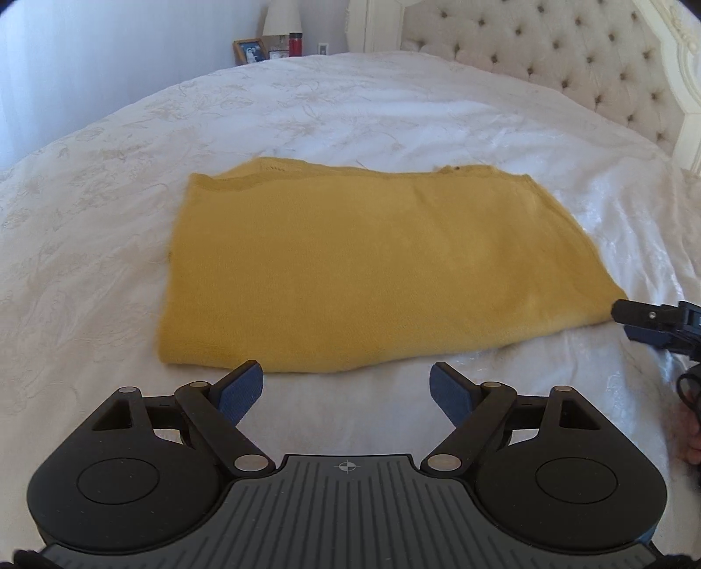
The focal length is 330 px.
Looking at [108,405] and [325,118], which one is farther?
[325,118]

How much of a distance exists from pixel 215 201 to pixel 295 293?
0.459ft

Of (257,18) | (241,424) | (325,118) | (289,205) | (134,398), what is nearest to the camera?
(134,398)

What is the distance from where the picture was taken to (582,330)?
0.675ft

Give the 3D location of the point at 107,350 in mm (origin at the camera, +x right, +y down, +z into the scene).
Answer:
(-157, 39, 168)

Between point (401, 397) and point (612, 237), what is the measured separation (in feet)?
1.279

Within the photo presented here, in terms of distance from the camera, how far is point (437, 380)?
12.5 cm

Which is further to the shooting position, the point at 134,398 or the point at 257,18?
the point at 257,18

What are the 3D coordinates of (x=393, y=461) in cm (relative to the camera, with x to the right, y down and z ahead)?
(1.0, 3.6, 6.1)

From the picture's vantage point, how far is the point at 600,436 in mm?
57

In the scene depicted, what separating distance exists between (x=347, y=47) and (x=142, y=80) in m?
0.997

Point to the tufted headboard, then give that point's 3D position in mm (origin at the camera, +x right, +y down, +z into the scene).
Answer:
(570, 57), at (878, -924, 799)

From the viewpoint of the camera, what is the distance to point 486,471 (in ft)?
0.180

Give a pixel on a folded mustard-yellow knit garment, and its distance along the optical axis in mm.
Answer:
(373, 272), 236 mm

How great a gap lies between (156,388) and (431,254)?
219mm

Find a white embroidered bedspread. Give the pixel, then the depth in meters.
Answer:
(307, 114), 0.451 meters

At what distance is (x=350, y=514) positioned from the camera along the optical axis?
47 mm

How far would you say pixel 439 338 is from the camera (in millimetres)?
197

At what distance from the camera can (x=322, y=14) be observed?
1.223 m

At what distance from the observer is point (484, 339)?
0.198 meters
